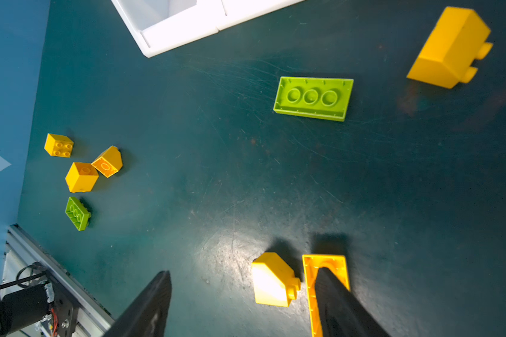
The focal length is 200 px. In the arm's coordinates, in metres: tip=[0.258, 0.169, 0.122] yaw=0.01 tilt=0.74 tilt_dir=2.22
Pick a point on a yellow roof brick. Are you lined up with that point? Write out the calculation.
Yellow roof brick: pixel (451, 50)
Where the gripper would land, going straight down: (295, 243)
Gap right in the picture ≈ 0.107 m
Gap up in the picture ≈ 0.129 m
Picture right, in the arm's axes = (cos(yaw), sin(yaw)) = (cos(0.01), sin(0.01)) = (1.000, 0.010)
Picture up, in the arm's axes = (-sin(yaw), cos(yaw)) = (-0.010, 1.000)
Move = gap right × picture right + gap up × picture up = 0.107 × (1.000, 0.010) + 0.129 × (-0.010, 1.000) = (0.106, 0.130) m
Target = tip + move = (0.258, 0.169) + (0.106, 0.130) = (0.364, 0.299) m
Distance to move = √(0.106² + 0.130²) = 0.168 m
Lined up (within 0.02 m)? 0.168 ≥ 0.02, so no
